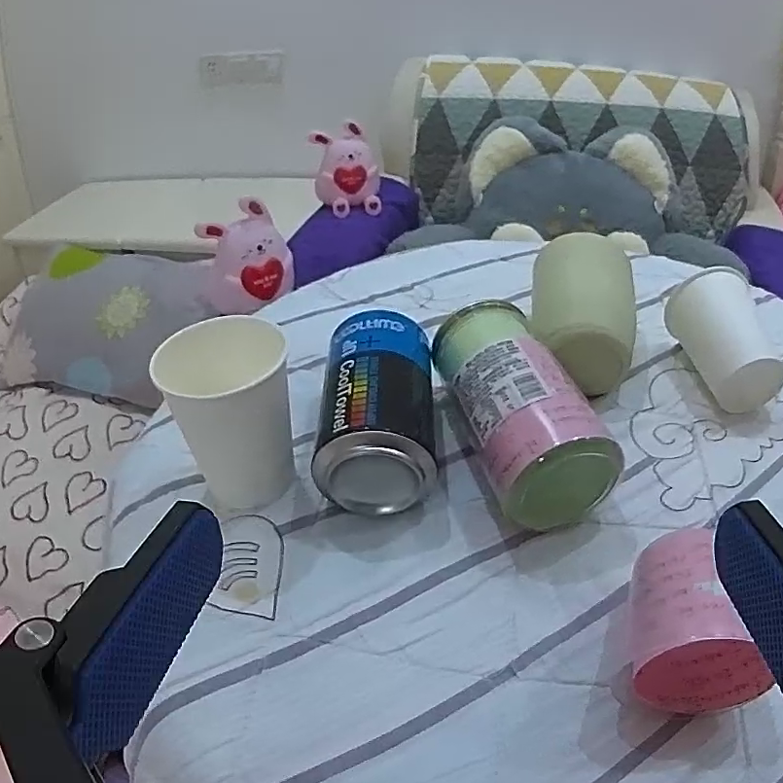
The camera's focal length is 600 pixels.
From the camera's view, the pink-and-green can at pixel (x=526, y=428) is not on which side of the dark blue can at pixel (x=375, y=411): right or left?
left

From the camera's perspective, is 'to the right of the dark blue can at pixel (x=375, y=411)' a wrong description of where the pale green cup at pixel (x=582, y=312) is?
no

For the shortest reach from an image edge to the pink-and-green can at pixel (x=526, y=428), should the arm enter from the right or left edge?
right

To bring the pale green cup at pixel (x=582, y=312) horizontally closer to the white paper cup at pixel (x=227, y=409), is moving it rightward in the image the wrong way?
yes

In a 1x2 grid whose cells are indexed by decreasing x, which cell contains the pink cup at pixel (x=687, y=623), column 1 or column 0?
column 0

